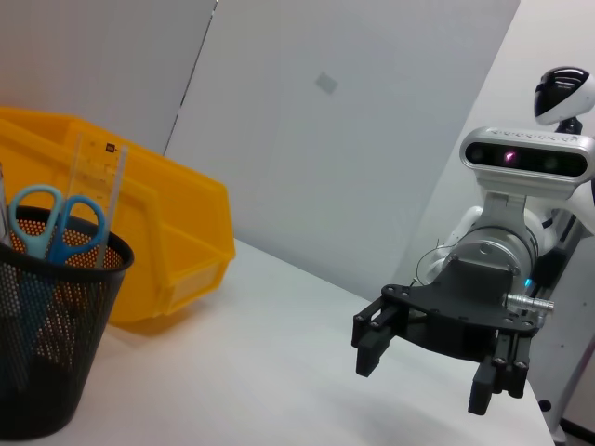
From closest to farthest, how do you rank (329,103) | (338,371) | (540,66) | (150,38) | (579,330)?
(338,371) → (150,38) → (329,103) → (579,330) → (540,66)

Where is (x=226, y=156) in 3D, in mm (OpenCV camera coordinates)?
(-99, -106, 868)

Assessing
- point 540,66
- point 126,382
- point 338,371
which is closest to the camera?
point 126,382

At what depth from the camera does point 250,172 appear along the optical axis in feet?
2.835

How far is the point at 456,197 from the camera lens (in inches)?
94.11

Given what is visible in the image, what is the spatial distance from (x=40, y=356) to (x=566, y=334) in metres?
1.924

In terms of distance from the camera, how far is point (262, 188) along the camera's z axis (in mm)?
864

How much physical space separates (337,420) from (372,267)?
1.350ft

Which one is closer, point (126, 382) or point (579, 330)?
point (126, 382)

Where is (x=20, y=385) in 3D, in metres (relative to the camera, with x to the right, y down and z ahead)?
(-0.140, 0.083, 0.297)

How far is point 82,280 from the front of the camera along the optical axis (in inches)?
11.33

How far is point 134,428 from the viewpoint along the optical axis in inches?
13.83

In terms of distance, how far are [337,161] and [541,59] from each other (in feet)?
5.677

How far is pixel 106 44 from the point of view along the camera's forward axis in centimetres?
63.0

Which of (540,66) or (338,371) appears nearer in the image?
(338,371)

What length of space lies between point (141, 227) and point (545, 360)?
5.972 feet

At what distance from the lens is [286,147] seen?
0.848 metres

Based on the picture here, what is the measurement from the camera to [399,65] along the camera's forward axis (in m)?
0.801

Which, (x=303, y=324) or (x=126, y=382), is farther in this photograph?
(x=303, y=324)

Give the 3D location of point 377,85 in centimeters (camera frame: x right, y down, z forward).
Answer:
(12.4, -20.0, 81.0)

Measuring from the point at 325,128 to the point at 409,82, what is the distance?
0.134 metres

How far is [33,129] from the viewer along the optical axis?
1.744 feet

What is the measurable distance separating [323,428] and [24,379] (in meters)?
0.227
